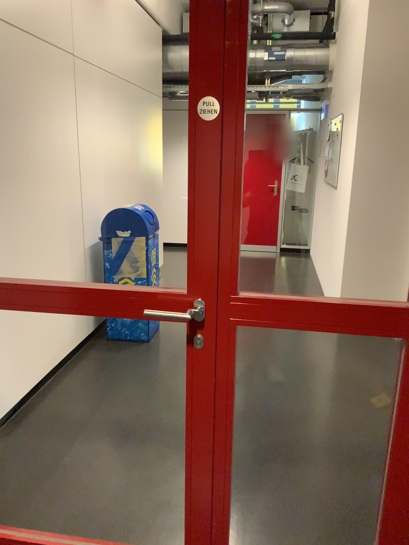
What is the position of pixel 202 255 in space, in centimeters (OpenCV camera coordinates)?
(-1, -4, 131)

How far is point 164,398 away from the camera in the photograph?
2.88 metres

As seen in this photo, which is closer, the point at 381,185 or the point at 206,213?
the point at 206,213

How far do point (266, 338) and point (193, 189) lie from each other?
103 inches

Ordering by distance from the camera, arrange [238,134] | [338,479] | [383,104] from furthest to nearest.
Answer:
[383,104] > [338,479] > [238,134]

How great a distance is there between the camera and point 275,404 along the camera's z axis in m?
2.83

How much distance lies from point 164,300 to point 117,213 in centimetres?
231

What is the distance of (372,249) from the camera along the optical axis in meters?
3.86

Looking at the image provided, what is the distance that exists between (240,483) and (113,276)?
200 centimetres

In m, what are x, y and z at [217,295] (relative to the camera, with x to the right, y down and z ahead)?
(0.04, 0.07, 1.34)

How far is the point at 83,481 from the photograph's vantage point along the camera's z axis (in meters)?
2.12

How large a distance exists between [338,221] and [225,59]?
10.1 feet

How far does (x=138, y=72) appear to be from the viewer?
15.7 ft

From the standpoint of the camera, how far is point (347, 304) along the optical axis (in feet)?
4.27

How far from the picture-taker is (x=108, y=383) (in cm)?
304

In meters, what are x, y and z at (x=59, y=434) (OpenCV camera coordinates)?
(-0.79, 0.89, 2.47)

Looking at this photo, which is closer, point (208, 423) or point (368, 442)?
point (208, 423)

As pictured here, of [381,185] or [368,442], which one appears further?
[381,185]

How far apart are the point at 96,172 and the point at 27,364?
163cm

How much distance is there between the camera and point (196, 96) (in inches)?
47.0

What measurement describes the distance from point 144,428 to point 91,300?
1.39 m

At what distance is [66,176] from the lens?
10.2 feet

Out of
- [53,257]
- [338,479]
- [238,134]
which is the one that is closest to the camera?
[238,134]
